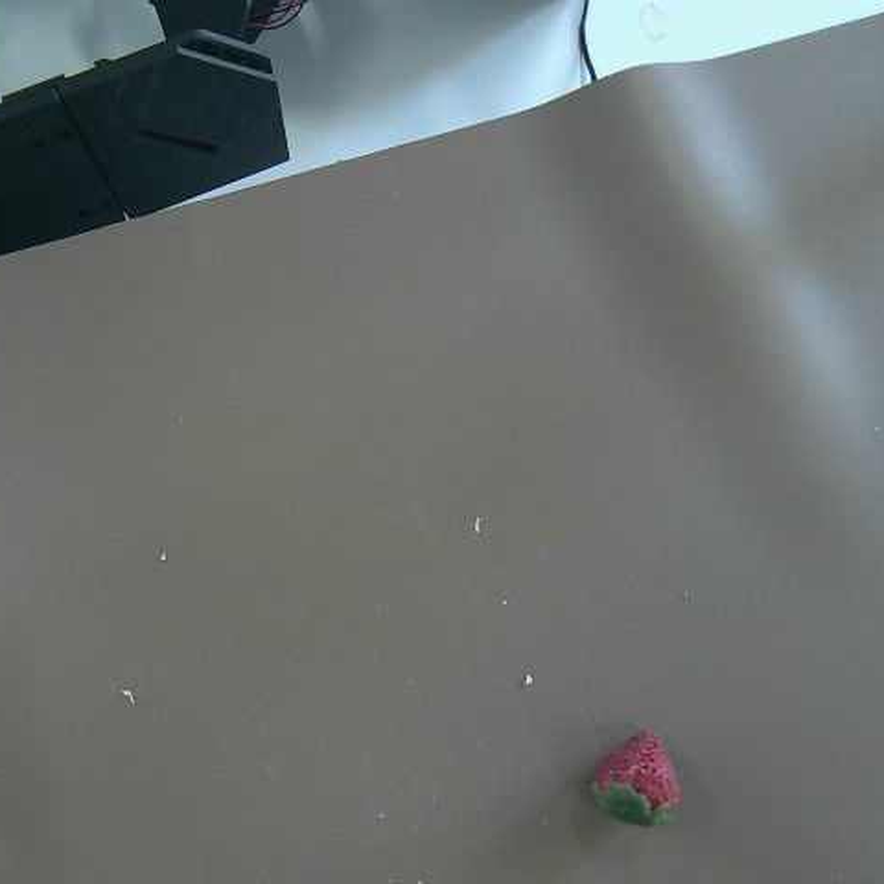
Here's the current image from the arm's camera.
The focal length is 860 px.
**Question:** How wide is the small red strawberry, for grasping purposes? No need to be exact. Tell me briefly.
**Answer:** roughly 0.03 metres

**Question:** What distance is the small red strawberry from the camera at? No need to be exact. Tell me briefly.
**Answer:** 0.33 metres or so.

